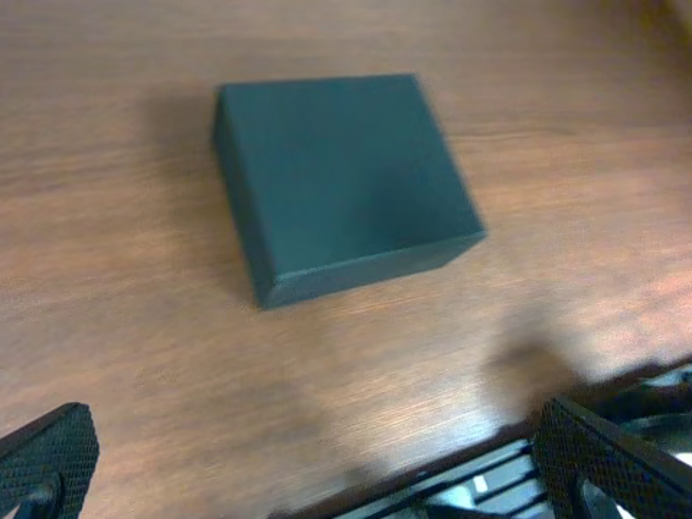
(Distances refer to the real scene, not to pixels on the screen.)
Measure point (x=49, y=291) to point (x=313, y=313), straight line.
Roughly 221 mm
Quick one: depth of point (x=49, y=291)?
Roughly 362 mm
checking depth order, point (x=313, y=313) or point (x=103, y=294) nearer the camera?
Point (x=103, y=294)
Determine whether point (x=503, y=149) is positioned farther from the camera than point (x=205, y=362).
Yes
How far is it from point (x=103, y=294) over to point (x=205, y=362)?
Roughly 101 mm
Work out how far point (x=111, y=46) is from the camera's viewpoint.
Roughly 462 mm
